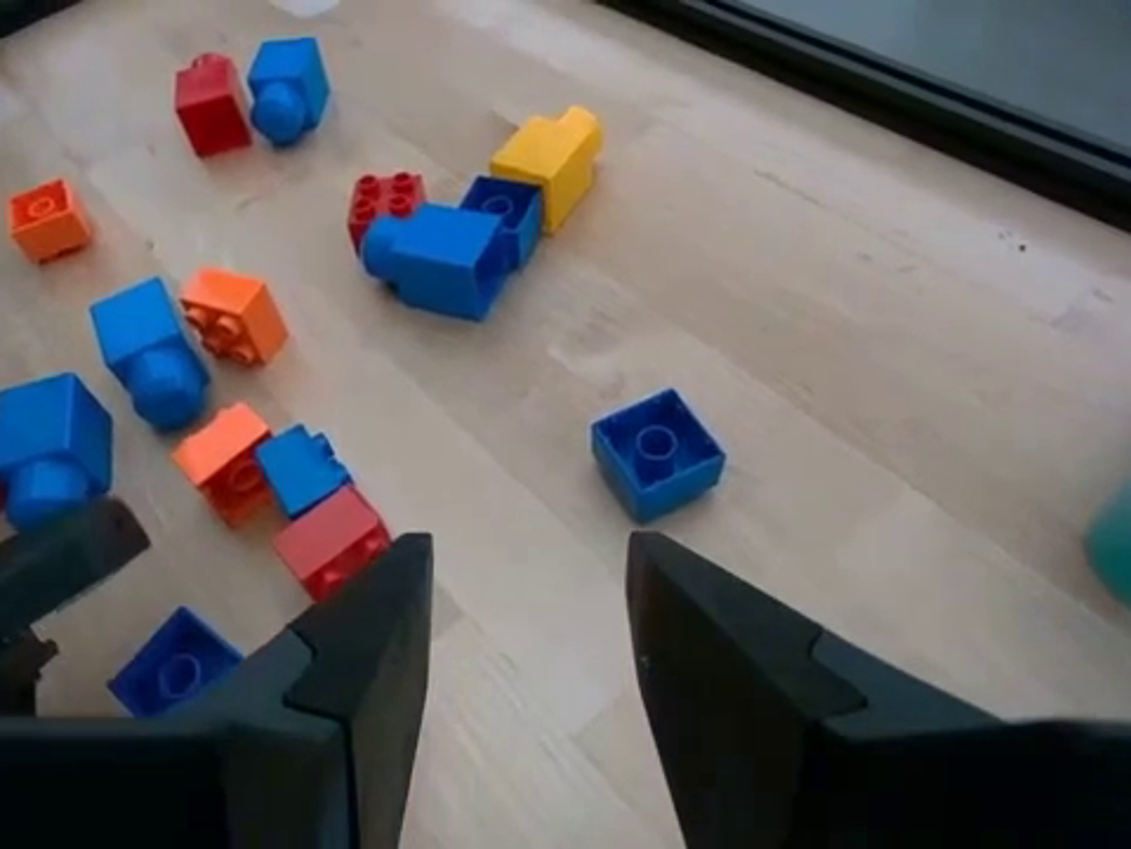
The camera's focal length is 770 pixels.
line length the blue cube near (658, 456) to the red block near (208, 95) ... 30.7 cm
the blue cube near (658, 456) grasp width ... 3.6 cm
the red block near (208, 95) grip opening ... 3.5 cm
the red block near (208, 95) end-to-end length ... 5.5 cm
